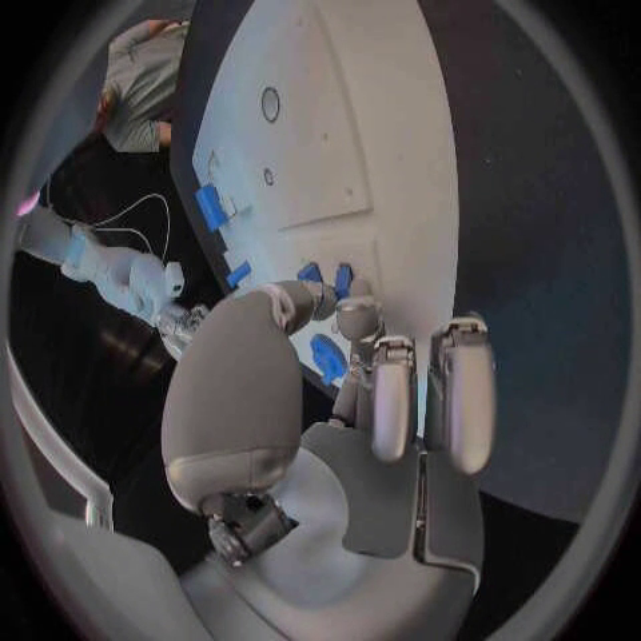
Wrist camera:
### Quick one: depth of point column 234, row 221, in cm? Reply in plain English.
Point column 234, row 221 is at a depth of 24.8 centimetres.

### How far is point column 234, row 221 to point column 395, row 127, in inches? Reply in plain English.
Taking depth into account, point column 234, row 221 and point column 395, row 127 are 10.1 inches apart.

